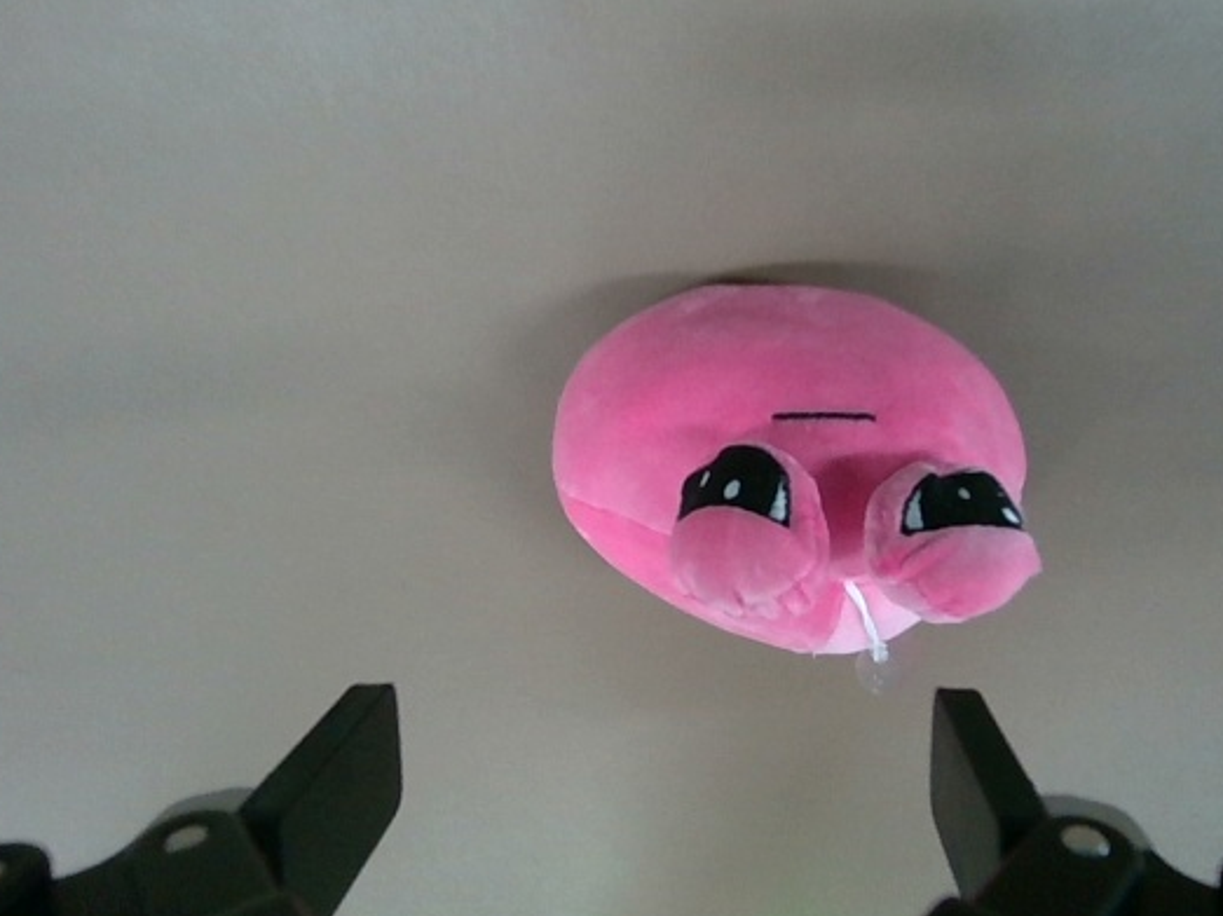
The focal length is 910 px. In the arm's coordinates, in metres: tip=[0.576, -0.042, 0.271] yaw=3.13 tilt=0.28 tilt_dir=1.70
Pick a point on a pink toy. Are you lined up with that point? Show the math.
Pink toy: at (783, 483)
Where the gripper would land: (672, 412)
Gap right in the picture ≈ 0.034 m
Gap up in the picture ≈ -0.005 m
Picture right, in the arm's axes = (cos(yaw), sin(yaw)) = (cos(3.13), sin(3.13)) = (-1.000, 0.012)
Picture up, in the arm's axes = (-sin(yaw), cos(yaw)) = (-0.012, -1.000)
Move = gap right × picture right + gap up × picture up = 0.034 × (-1.000, 0.012) + (-0.005) × (-0.012, -1.000) = (-0.034, 0.005) m
Goal = tip + move = (0.576, -0.042) + (-0.034, 0.005) = (0.542, -0.037) m
Length of the move = √((-0.034)² + 0.005²) = 0.034 m
Lined up (within 0.02 m)? 0.034 ≥ 0.02, so no
